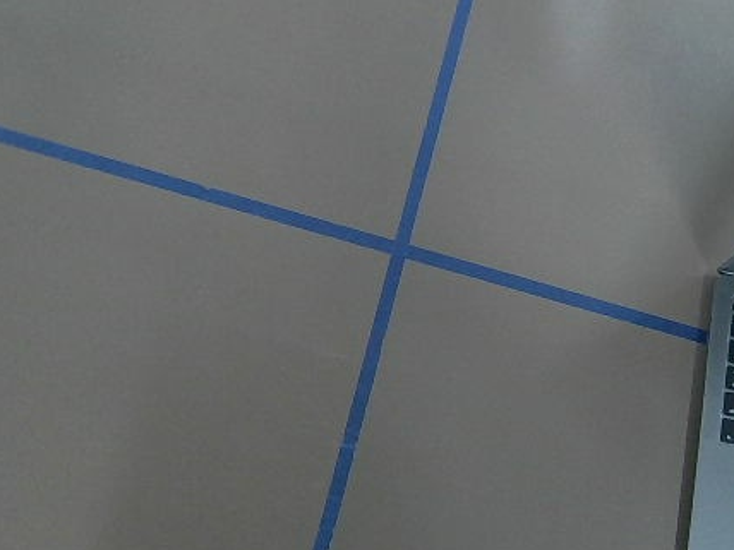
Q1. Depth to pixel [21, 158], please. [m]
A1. 0.53 meters.

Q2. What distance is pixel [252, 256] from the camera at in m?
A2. 0.53 meters.

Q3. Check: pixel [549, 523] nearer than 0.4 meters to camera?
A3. Nope.

